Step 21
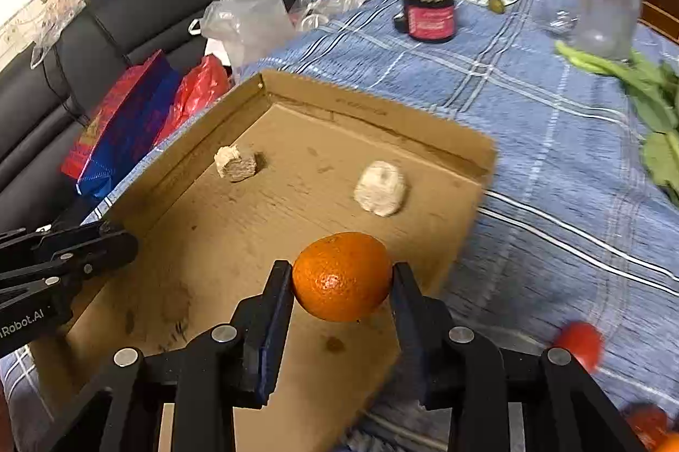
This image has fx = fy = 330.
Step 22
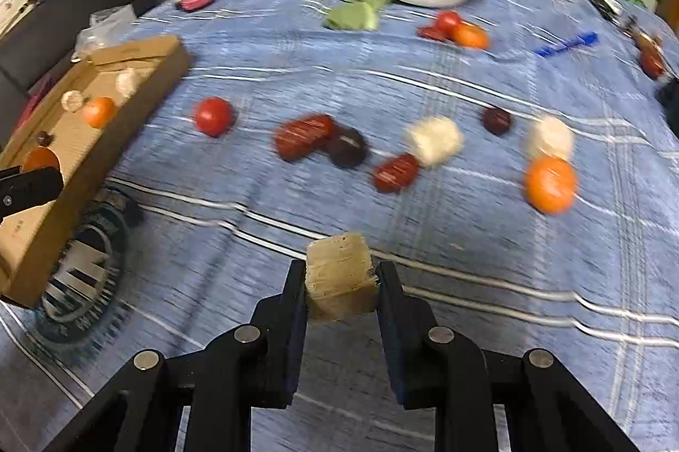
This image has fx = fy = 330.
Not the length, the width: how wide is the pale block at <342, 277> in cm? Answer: 2.2 centimeters
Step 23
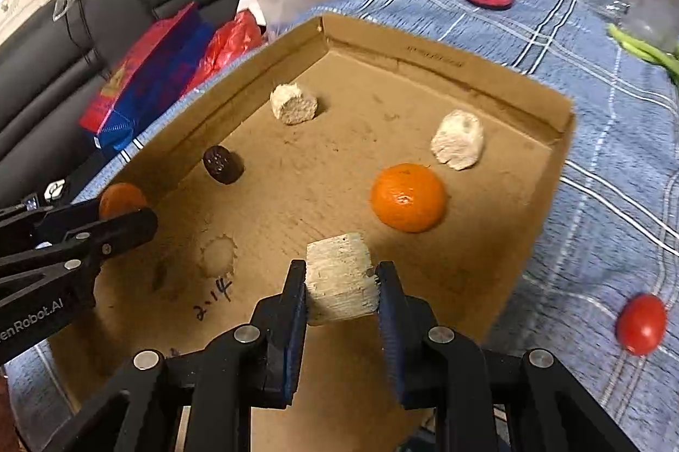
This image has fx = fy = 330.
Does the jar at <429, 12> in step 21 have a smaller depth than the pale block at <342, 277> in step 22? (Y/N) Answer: N
